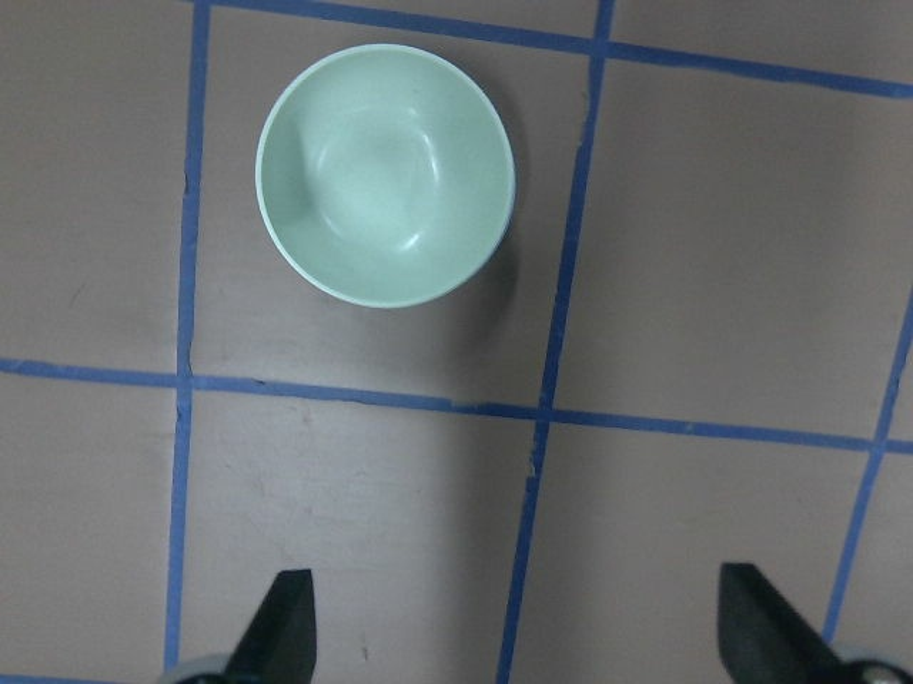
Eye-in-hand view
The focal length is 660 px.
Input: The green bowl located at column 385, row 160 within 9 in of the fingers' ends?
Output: no
